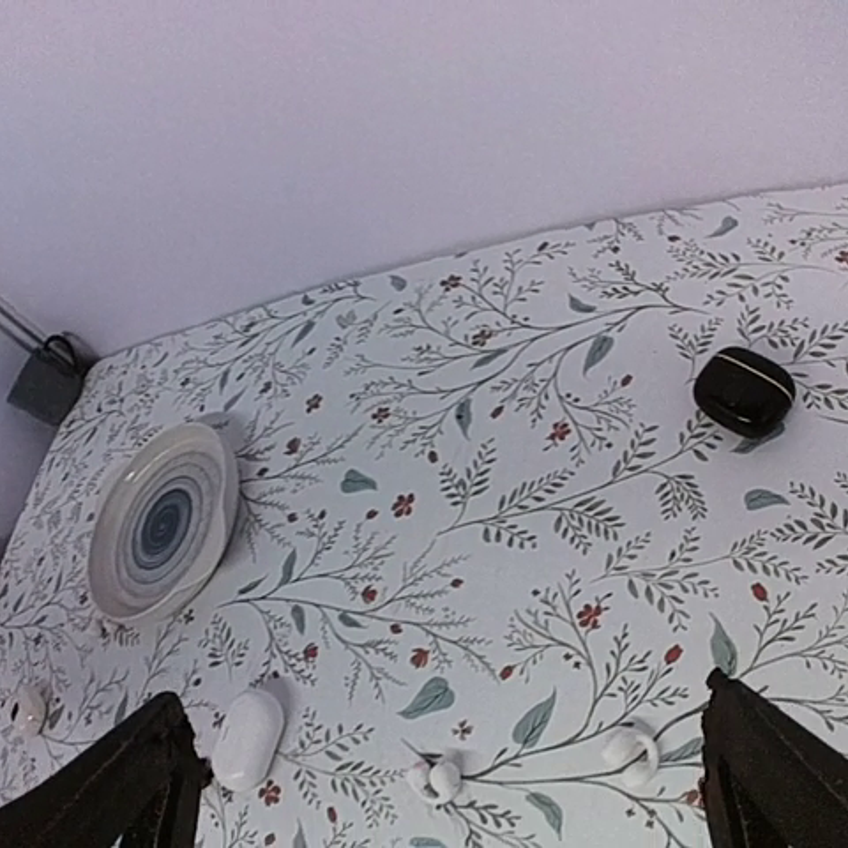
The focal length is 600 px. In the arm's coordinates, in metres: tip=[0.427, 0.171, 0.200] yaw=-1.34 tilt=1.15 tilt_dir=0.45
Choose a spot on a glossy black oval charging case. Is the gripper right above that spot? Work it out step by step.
Glossy black oval charging case: pixel (742, 389)
Going straight down, the gripper lands at: (638, 768)
Gap right in the picture ≈ 0.089 m
Gap up in the picture ≈ 0.170 m
Picture right, in the arm's axes = (cos(yaw), sin(yaw)) = (cos(-1.34), sin(-1.34)) = (0.229, -0.973)
Picture up, in the arm's axes = (-sin(yaw), cos(yaw)) = (0.973, 0.229)
Move = gap right · picture right + gap up · picture up = 0.089 · (0.229, -0.973) + 0.170 · (0.973, 0.229) = (0.186, -0.048) m
Target = tip + move = (0.427, 0.171) + (0.186, -0.048) = (0.613, 0.123) m
Length of the move = √(0.186² + (-0.048)²) = 0.192 m
Lined up (within 0.02 m)? 0.192 ≥ 0.02, so no
